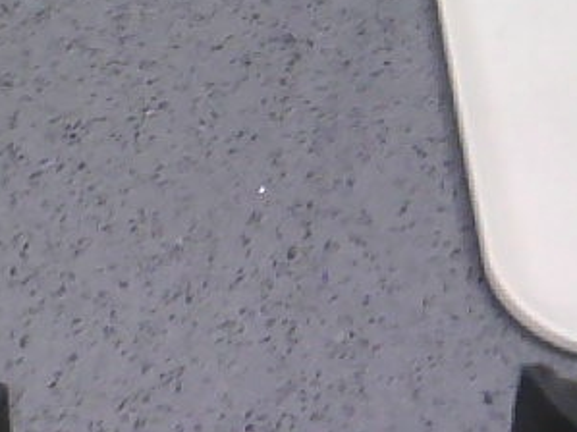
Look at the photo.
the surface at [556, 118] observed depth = 35.8 cm
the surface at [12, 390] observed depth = 26.5 cm
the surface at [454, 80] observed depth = 34.8 cm
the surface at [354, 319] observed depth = 29.5 cm
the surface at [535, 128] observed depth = 35.4 cm
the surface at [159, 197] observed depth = 31.1 cm
